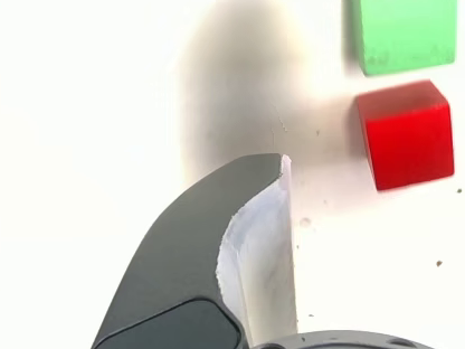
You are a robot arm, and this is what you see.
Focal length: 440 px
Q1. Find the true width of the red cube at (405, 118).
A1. 4.1 cm

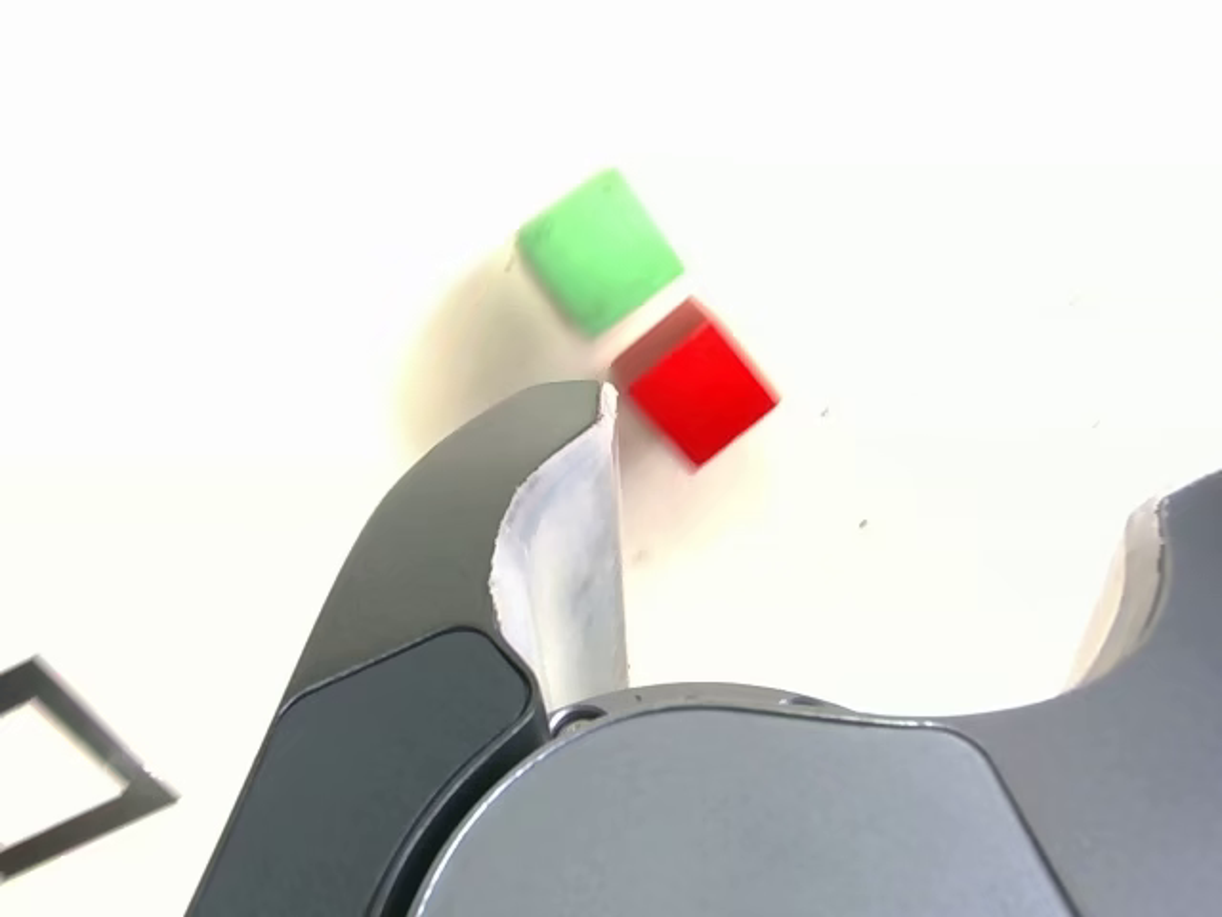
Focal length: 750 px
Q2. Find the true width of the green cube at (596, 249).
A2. 3.9 cm

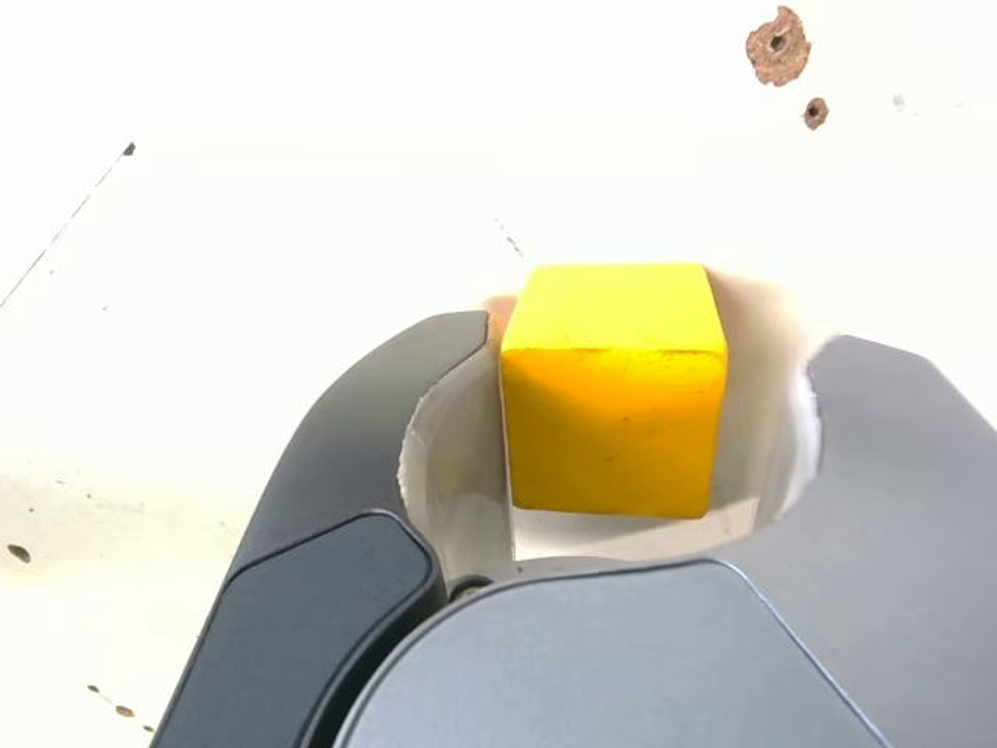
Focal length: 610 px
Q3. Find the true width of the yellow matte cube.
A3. 3.8 cm

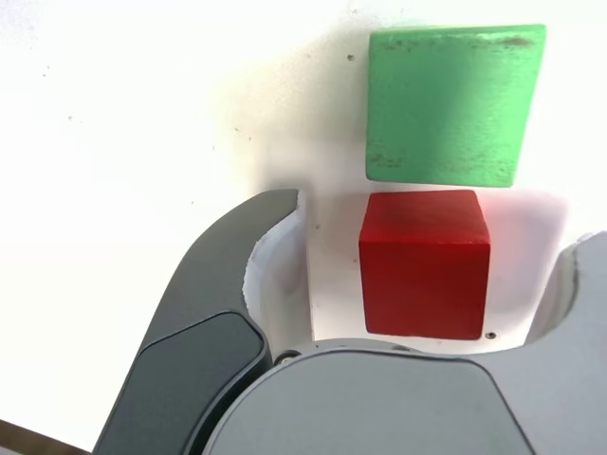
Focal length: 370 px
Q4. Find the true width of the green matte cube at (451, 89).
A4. 3.9 cm

